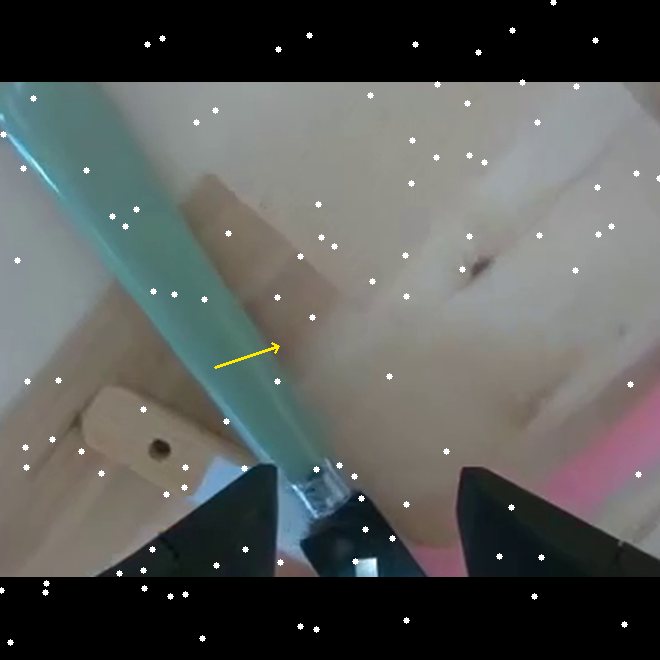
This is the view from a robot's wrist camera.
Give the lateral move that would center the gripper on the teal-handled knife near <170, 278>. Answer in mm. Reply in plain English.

To line the gripper up with the teal-handled knife near <170, 278>, it needs to move 39mm to the left.

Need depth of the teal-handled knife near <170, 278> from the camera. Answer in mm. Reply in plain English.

The teal-handled knife near <170, 278> sits 115mm from the camera.

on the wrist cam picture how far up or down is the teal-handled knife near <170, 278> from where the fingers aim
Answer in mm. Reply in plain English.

In the wrist view, the vertical jog that puts the tool tip in line with the teal-handled knife near <170, 278> is 37mm up.

